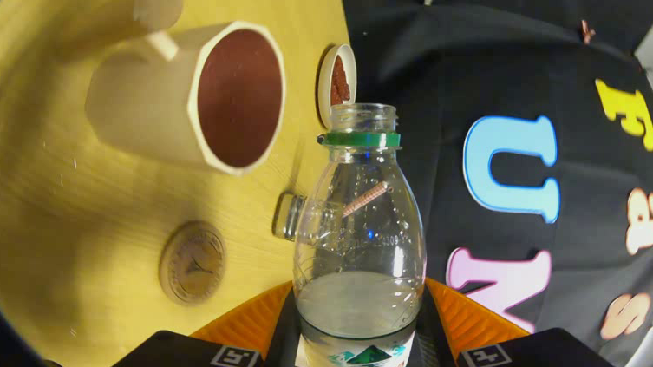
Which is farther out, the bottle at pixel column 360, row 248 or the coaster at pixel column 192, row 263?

coaster

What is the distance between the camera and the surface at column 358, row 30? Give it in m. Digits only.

0.853

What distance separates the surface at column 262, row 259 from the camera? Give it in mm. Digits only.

401

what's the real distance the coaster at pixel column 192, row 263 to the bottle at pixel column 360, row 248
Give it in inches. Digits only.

8.8

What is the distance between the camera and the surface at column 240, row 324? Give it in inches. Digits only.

3.9

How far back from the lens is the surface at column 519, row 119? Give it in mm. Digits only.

657

